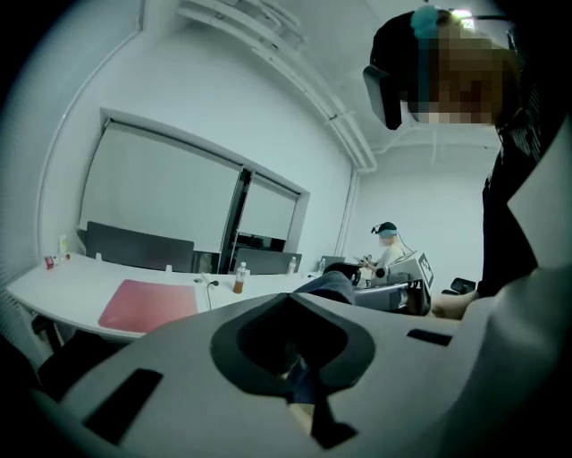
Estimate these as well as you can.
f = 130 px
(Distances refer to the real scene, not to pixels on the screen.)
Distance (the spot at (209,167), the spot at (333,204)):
165 cm.
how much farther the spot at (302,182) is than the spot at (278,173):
21 cm.
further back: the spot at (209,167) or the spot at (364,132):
The spot at (364,132).
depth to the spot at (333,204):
191 cm.
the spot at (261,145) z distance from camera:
108 cm.
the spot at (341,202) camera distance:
206 cm.
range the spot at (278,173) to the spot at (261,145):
30 cm.
